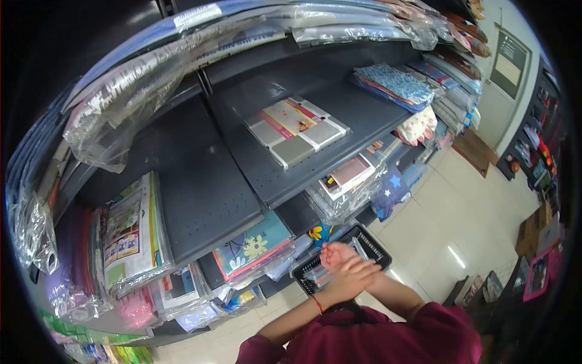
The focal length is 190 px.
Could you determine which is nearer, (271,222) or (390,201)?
(271,222)

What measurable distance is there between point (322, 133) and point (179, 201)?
0.485 metres

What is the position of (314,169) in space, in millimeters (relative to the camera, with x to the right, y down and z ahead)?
(68, -24, 487)

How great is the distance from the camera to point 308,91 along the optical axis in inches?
33.62

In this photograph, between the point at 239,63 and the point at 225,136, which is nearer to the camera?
the point at 239,63

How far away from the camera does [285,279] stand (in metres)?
1.132

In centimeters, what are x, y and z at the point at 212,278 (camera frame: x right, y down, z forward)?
(-31.7, 41.4, 64.2)

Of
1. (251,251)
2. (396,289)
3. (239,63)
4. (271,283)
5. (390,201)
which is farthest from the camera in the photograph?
(271,283)

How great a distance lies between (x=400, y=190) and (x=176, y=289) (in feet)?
4.241

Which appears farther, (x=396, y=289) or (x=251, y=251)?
(x=251, y=251)

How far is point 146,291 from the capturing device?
1.683 ft

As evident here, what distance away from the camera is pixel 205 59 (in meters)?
0.166

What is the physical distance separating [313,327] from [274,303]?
0.961 m

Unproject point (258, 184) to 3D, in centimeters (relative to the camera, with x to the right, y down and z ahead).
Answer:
(-8.0, 1.5, 48.3)

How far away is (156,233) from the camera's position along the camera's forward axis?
1.217 ft

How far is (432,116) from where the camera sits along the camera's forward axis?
868 millimetres

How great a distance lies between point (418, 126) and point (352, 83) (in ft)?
1.522

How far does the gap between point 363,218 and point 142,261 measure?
1.441 meters

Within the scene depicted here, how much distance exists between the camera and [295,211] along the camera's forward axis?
744mm

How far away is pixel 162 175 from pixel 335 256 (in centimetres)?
66.4

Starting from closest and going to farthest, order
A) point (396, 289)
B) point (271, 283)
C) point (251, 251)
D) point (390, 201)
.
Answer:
point (396, 289) → point (251, 251) → point (390, 201) → point (271, 283)

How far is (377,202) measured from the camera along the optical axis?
100.8cm

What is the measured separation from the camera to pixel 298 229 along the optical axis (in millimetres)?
719
